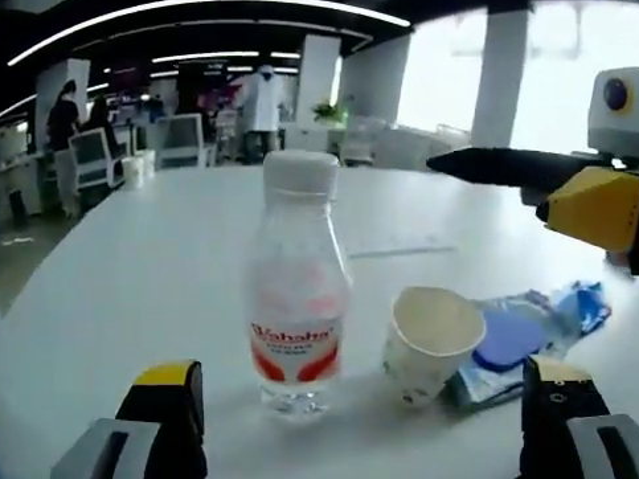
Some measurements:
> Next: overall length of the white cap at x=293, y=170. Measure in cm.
It measures roughly 3.0 centimetres.
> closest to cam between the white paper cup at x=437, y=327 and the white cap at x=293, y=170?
The white cap is nearer.
